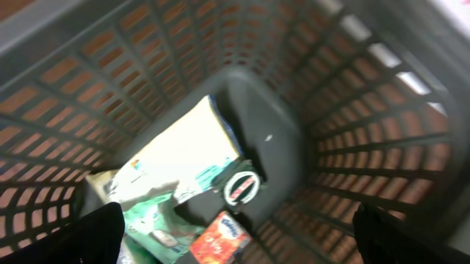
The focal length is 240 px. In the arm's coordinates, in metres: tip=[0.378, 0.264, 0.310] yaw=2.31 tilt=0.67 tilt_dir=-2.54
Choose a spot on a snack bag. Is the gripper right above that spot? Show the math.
Snack bag: pixel (224, 238)
Where the gripper would land: (216, 190)
Offset right in the image ≈ 0.012 m
Offset up in the image ≈ -0.067 m
Image right, in the arm's axes = (cos(yaw), sin(yaw)) = (cos(2.31), sin(2.31)) = (-0.674, 0.739)
Image up, in the arm's axes = (-sin(yaw), cos(yaw)) = (-0.739, -0.674)
Move = offset right × image right + offset up × image up = 0.012 × (-0.674, 0.739) + (-0.067) × (-0.739, -0.674) = (0.041, 0.054) m
New position = tip + move = (0.378, 0.264) + (0.041, 0.054) = (0.419, 0.318) m
Length of the move = √(0.041² + 0.054²) = 0.068 m
Lined up (within 0.02 m)? 0.068 ≥ 0.02, so no
